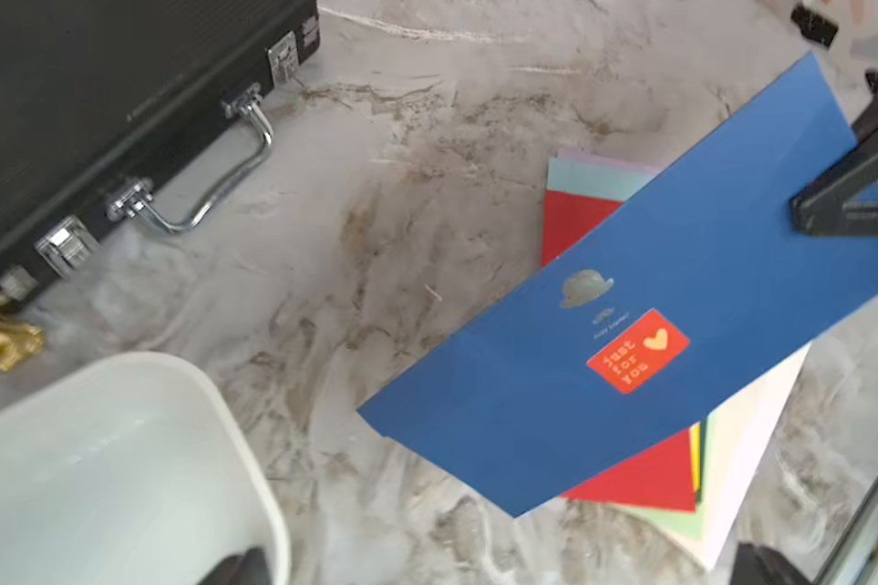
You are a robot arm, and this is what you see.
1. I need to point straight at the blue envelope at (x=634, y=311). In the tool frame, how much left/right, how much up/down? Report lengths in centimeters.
5 right and 4 down
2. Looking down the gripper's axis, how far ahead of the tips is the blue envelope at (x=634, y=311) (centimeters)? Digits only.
14
